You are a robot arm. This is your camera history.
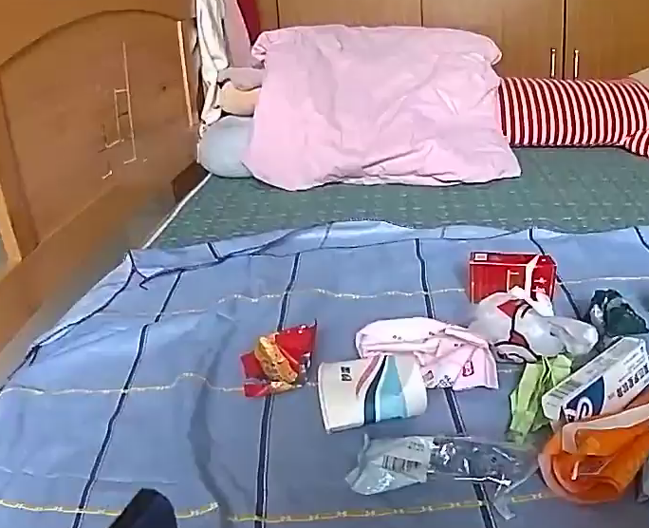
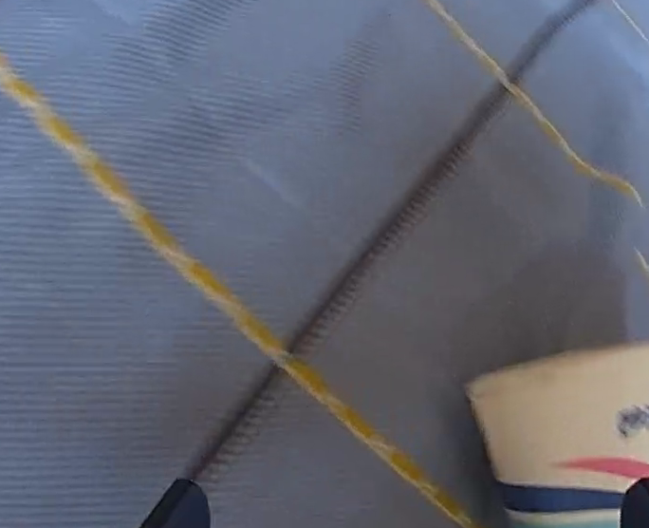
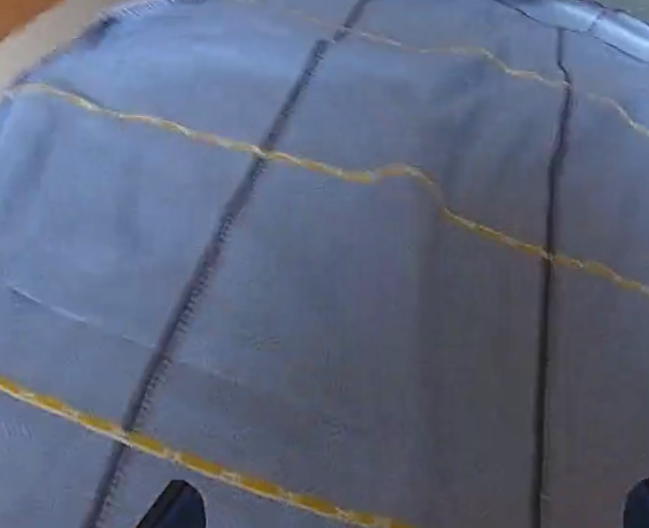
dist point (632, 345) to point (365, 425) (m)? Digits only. 0.140
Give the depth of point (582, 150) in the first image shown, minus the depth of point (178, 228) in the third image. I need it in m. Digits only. 0.915
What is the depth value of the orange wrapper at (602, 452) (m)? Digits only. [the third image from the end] 0.350
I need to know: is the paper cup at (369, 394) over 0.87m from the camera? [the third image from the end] No
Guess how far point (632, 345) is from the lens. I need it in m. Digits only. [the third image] 0.249
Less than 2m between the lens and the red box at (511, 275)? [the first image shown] Yes
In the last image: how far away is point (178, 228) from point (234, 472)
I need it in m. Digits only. 0.114
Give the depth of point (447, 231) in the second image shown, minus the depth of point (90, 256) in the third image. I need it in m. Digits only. -0.035
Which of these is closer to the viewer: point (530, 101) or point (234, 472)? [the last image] point (234, 472)
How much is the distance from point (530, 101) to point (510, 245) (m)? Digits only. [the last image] 0.139
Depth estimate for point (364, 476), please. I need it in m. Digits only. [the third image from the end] 0.384
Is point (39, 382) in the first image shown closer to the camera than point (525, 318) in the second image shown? No
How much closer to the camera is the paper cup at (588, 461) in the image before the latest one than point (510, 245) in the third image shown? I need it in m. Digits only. 0.126
